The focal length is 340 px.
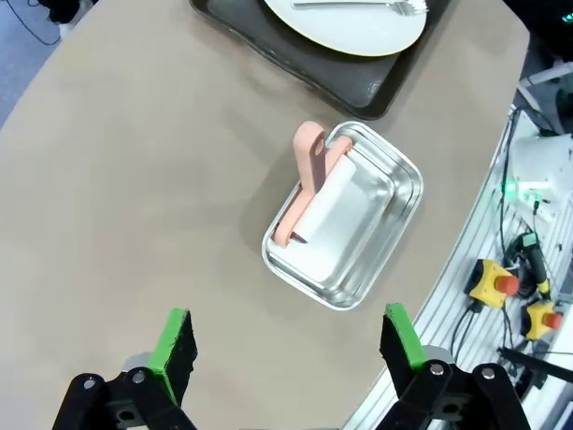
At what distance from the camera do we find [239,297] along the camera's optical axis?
0.376m

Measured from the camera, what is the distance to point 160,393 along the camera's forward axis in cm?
8.5

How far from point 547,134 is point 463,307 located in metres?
0.467

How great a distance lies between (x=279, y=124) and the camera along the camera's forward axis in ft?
1.278

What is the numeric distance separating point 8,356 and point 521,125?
105.6 cm

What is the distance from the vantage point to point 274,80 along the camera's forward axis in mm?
389

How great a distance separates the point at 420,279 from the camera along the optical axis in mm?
429

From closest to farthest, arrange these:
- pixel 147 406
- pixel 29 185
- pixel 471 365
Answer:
pixel 147 406 < pixel 29 185 < pixel 471 365

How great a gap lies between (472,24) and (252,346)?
0.618 m

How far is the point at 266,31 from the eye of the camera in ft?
1.265

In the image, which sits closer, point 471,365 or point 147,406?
point 147,406

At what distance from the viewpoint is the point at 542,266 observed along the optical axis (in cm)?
60.7

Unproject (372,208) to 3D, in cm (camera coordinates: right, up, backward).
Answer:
(10.7, 0.8, -41.2)

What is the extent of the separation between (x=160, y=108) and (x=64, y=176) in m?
0.138

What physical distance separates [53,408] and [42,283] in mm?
172

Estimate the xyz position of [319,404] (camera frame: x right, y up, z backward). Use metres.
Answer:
(0.043, -0.247, -0.395)

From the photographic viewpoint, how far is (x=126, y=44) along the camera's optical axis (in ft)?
1.141

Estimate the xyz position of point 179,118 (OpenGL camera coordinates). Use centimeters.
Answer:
(-12.1, 11.0, -36.3)

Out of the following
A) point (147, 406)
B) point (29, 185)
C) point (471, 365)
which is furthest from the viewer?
point (471, 365)

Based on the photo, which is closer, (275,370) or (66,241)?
(66,241)

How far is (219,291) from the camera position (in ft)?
1.217

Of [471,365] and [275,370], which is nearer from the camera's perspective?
[275,370]

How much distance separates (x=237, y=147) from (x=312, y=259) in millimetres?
156
